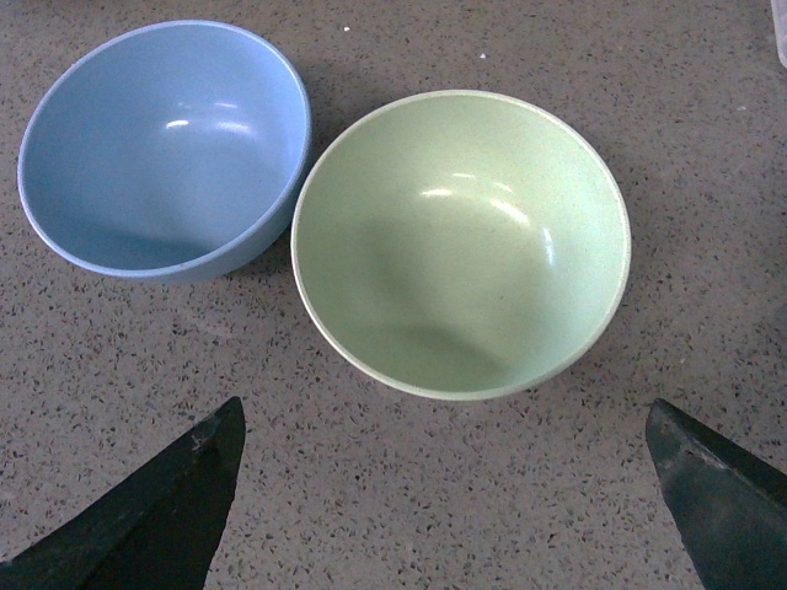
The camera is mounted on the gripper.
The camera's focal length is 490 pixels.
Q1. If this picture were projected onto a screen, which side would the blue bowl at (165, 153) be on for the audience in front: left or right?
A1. left

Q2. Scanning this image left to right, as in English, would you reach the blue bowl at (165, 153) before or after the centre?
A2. before

